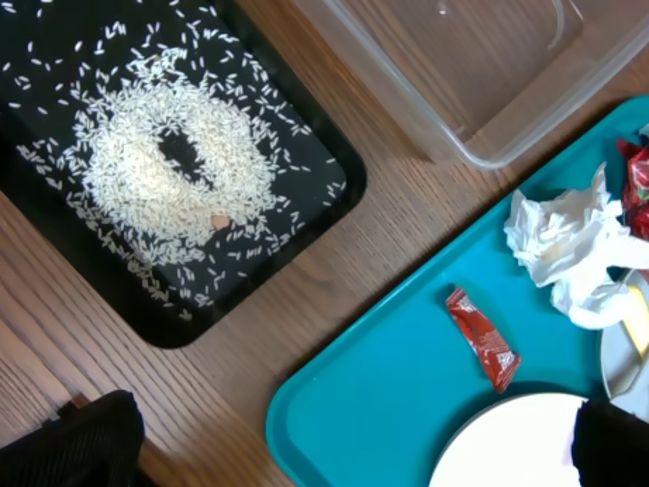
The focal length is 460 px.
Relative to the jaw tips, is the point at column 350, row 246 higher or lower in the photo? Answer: In the photo, the point at column 350, row 246 appears higher than the jaw tips.
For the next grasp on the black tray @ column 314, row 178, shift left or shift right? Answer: Left.
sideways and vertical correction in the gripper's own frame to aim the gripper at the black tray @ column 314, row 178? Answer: The gripper should go 0.032 m left and 0.025 m down.
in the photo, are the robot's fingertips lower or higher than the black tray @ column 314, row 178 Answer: The robot's fingertips are lower in the photo.
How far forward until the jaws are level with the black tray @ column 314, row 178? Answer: Looks like 0.254 m.
